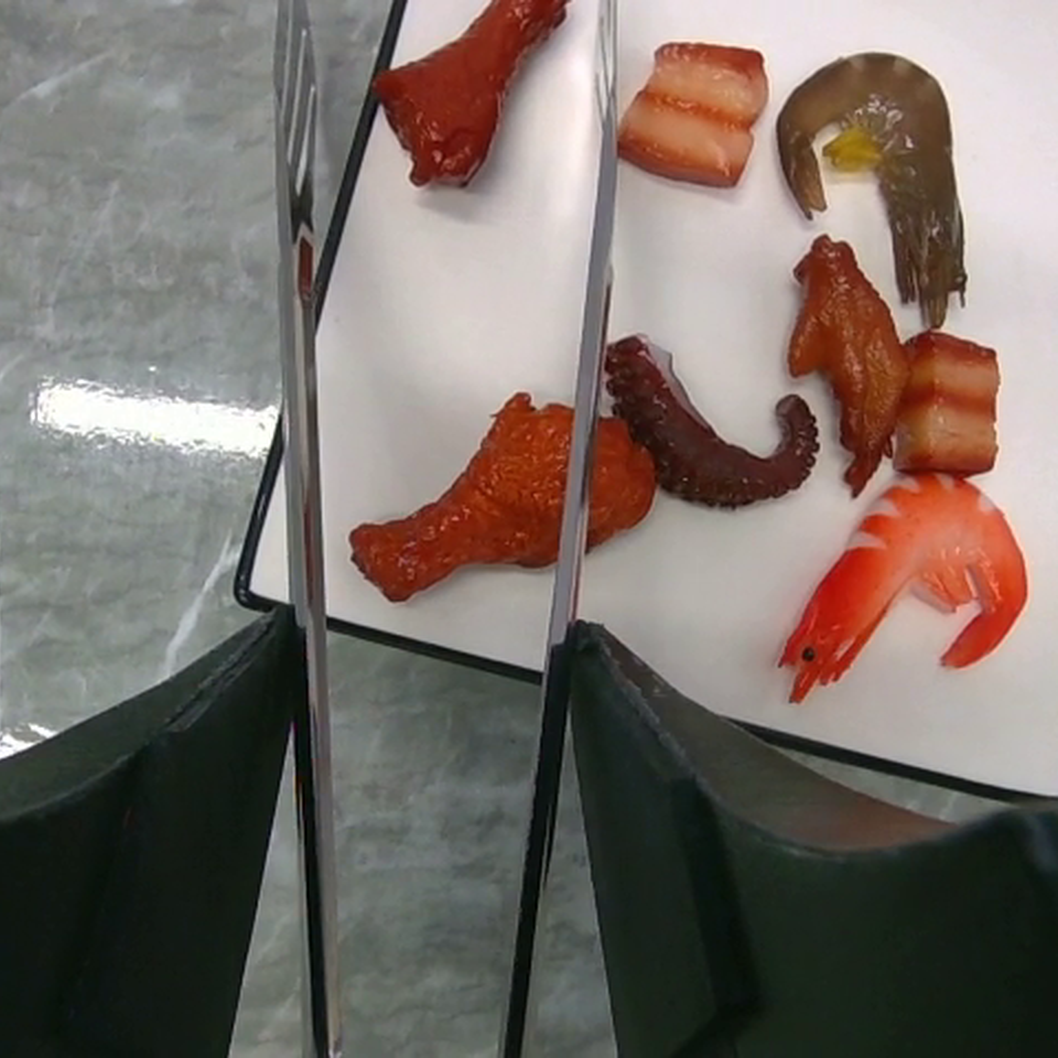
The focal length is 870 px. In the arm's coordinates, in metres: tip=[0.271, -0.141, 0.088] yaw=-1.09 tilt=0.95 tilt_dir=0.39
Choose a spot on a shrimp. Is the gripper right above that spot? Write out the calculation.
Shrimp: at (889, 104)
Spot straight below the gripper: (412, 622)
Gap right in the picture ≈ 0.121 m
Gap up in the picture ≈ 0.137 m
Picture right, in the arm's axes = (cos(yaw), sin(yaw)) = (cos(-1.09), sin(-1.09)) = (0.462, -0.887)
Picture up, in the arm's axes = (-sin(yaw), cos(yaw)) = (0.887, 0.462)
Move = gap right * picture right + gap up * picture up = 0.121 * (0.462, -0.887) + 0.137 * (0.887, 0.462) = (0.177, -0.044) m
Target = tip + move = (0.271, -0.141) + (0.177, -0.044) = (0.448, -0.185) m
Length of the move = sqrt(0.177^2 + (-0.044)^2) = 0.182 m
Lined up (within 0.02 m)? 0.182 >= 0.02, so no
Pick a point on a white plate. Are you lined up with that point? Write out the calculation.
White plate: at (452, 309)
Spot straight below the gripper: (412, 622)
Gap right in the picture ≈ 0.008 m
Gap up in the picture ≈ 0.078 m
Picture right, in the arm's axes = (cos(yaw), sin(yaw)) = (cos(-1.09), sin(-1.09)) = (0.462, -0.887)
Picture up, in the arm's axes = (-sin(yaw), cos(yaw)) = (0.887, 0.462)
Move = gap right * picture right + gap up * picture up = 0.008 * (0.462, -0.887) + 0.078 * (0.887, 0.462) = (0.073, 0.029) m
Target = tip + move = (0.271, -0.141) + (0.073, 0.029) = (0.344, -0.112) m
Length of the move = sqrt(0.073^2 + 0.029^2) = 0.079 m
Lined up (within 0.02 m)? 0.079 >= 0.02, so no
